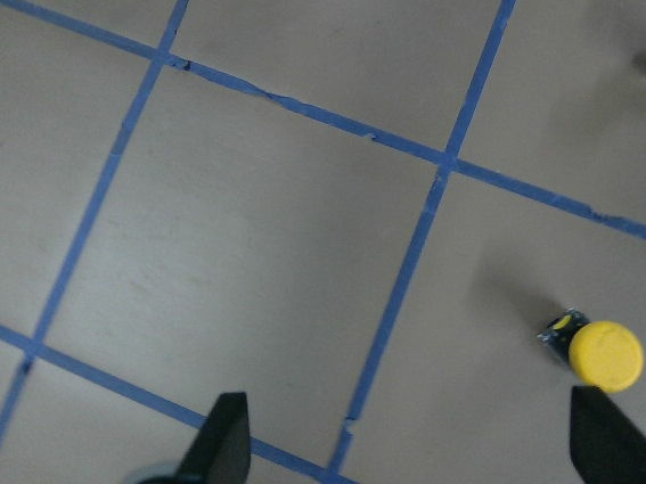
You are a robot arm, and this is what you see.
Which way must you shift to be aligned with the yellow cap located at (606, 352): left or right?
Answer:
Right.
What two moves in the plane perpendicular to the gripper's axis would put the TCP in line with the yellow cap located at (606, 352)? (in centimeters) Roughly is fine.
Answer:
Right 12 centimetres, down 4 centimetres.
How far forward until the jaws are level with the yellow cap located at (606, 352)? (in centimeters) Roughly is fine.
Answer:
13 centimetres.
